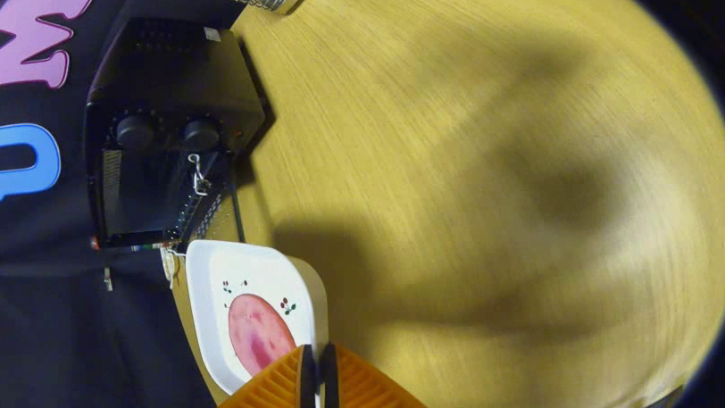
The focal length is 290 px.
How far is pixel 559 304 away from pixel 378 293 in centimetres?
13.8

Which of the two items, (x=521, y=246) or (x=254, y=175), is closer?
(x=521, y=246)

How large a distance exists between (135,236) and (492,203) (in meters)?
0.496

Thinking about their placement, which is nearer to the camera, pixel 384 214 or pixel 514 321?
pixel 514 321

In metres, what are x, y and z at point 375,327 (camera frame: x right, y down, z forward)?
(0.013, 0.116, 0.223)

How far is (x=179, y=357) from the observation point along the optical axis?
0.666 m

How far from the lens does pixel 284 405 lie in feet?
0.249

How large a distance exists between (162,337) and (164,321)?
6.4cm

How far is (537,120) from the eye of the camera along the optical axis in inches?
5.60

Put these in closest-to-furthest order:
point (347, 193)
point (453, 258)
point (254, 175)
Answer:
point (453, 258)
point (347, 193)
point (254, 175)

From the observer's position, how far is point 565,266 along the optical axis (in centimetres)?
13.4

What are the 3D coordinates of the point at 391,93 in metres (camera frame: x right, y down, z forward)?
(0.023, -0.094, 0.202)

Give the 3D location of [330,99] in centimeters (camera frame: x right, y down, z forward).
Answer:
(-2.5, -10.4, 23.7)

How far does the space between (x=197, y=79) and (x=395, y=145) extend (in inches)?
8.08

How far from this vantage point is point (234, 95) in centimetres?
25.0

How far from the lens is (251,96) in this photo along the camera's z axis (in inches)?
10.37

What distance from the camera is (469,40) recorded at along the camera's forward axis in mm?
159

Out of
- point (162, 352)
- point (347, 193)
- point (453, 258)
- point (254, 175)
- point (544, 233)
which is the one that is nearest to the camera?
point (544, 233)

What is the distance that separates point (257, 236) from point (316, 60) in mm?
229

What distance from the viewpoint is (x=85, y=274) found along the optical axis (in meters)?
0.607

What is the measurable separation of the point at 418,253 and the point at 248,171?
225 mm

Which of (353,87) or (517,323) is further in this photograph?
(353,87)
